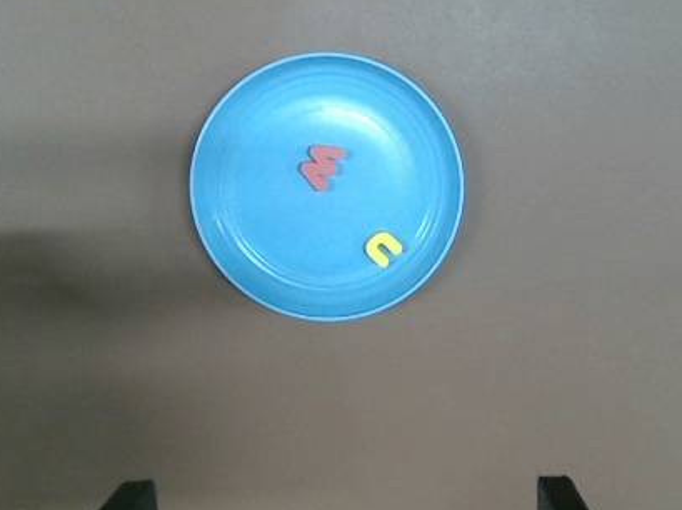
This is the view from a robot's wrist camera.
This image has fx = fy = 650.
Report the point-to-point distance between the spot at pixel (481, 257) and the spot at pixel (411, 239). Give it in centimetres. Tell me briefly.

About 6.1 cm, straight-line.

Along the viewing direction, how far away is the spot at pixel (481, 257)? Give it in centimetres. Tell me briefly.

Maybe 51.0 cm.

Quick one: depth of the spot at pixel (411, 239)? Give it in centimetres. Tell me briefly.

Somewhere near 49.6 cm.

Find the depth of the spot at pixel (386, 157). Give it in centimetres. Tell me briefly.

Close to 48.1 cm.

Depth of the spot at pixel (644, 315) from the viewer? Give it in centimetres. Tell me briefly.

52.4 cm or so.

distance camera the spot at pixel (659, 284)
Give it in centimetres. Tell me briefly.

Close to 51.6 cm.

